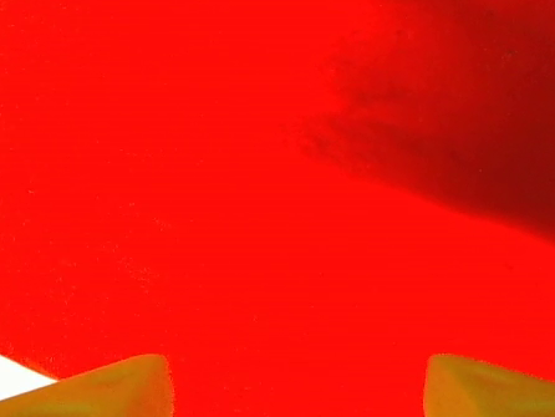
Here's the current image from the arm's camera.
The distance from the camera to the point at [130, 300] comes out to 180 mm.
The segment joining the point at [411, 161] and the point at [326, 65] has a length of 38 mm.
The estimated distance from the point at [429, 411] to the point at [340, 314] is 64 mm.
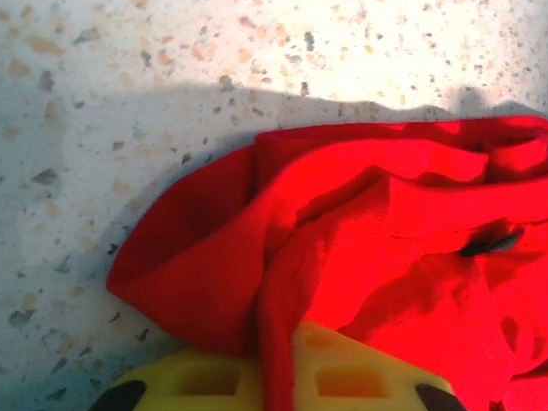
The distance from the camera to the point at [544, 166] comes out to 133 mm.
The segment joining the point at [163, 69] and the point at [119, 181] has a length of 23 mm.
The estimated distance from the point at [430, 303] to the point at [544, 166] is 66 mm.
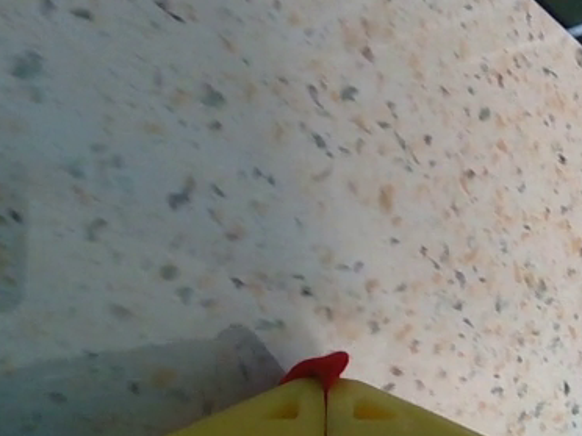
The distance from the camera to the point at [180, 27] comes out to 96 mm.
The segment joining the point at [366, 403] and the point at [454, 92] has a length of 72 mm.
The estimated distance from the point at [180, 27] to the point at [549, 36] is 95 mm.
